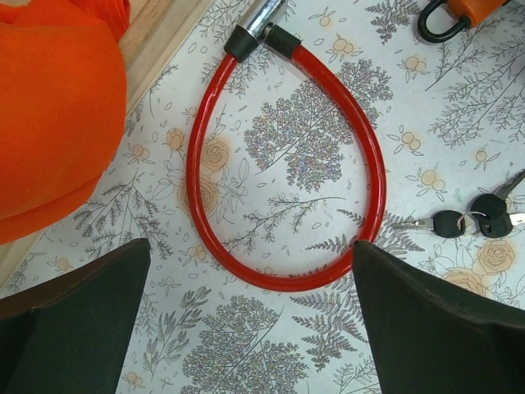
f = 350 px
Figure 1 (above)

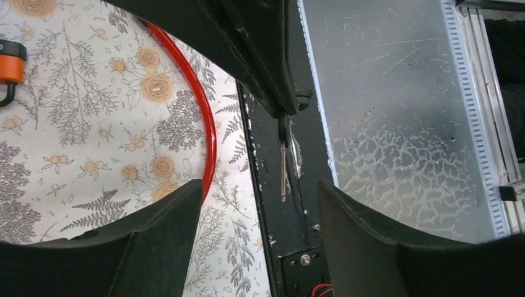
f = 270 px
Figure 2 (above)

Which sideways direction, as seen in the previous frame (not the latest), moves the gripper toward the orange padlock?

right

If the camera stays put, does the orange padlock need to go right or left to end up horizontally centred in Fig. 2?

right

